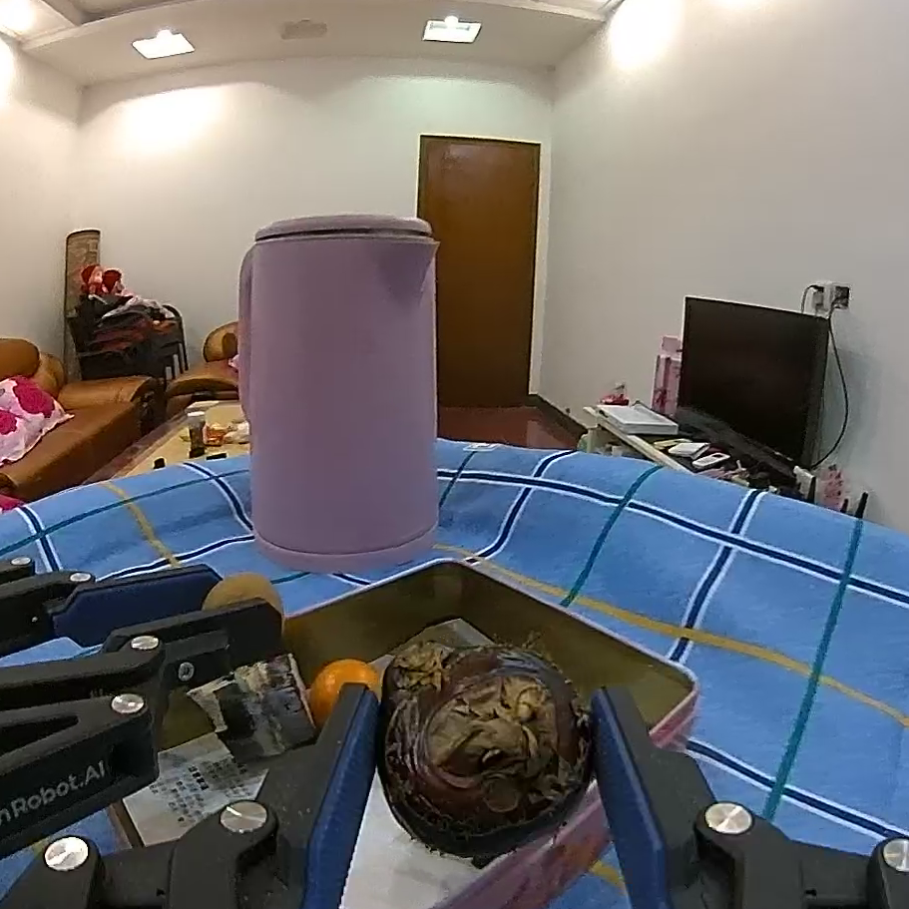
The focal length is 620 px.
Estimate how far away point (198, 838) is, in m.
0.070
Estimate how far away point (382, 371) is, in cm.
35.7
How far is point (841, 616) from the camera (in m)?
0.302
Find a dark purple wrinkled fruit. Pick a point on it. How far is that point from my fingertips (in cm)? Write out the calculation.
Where the fingertips would meet: pixel (485, 711), depth ≈ 12.9 cm
Dark purple wrinkled fruit: pixel (486, 729), depth ≈ 10.3 cm
Forward = object depth - fingertip depth = 10.3 - 12.9 = -2.6 cm
Right of the fingertips ≈ 0.0 cm
Down from the fingertips ≈ -0.4 cm
Straight-line distance = √(forward² + right² + down²) = √((-2.6)² + 0.0² + (-0.4)²) = 2.6 cm
